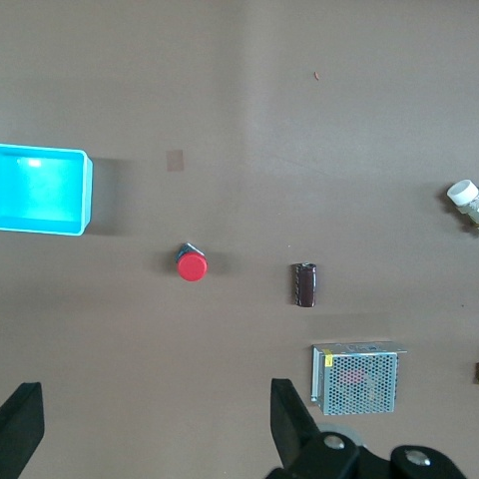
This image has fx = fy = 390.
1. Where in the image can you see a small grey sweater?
I can't answer that: there isn't a small grey sweater in the photo.
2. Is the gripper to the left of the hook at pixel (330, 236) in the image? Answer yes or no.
There isn't a hook in this view.
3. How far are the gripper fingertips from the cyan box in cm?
38.9 cm
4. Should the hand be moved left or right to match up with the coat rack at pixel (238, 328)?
I can't tell, because I don't see any coat rack.
